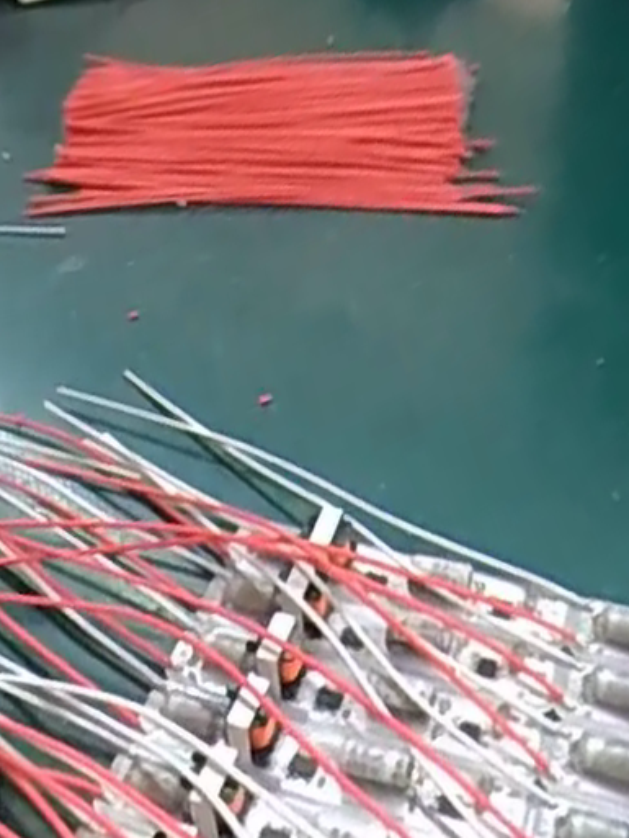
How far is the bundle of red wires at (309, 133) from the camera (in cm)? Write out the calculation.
Opposite edges: (42, 184), (532, 187)
Physical size ~ 17.8 cm
Size in the image = sqrt((532 - 42)**2 + (187 - 184)**2) = 490 px
Focal length ~ 1090 px
Depth = focal length * physical size / size in the image = 1090 * 17.8 / 490 = 39.6 cm
